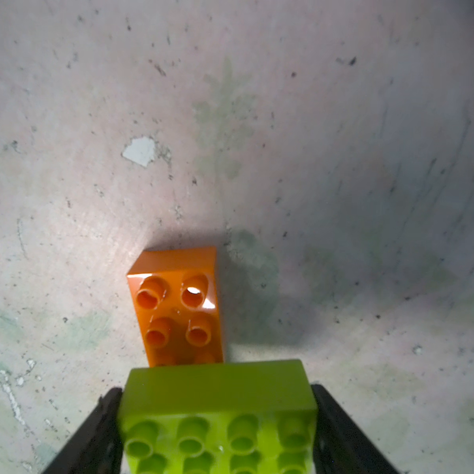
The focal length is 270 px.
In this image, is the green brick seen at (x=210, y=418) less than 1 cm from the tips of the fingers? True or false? False.
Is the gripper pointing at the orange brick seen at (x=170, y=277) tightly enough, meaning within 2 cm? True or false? False.
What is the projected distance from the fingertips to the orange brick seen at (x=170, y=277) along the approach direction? 1.3 cm.
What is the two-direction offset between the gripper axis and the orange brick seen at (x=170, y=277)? 1.4 cm left, 3.8 cm up.
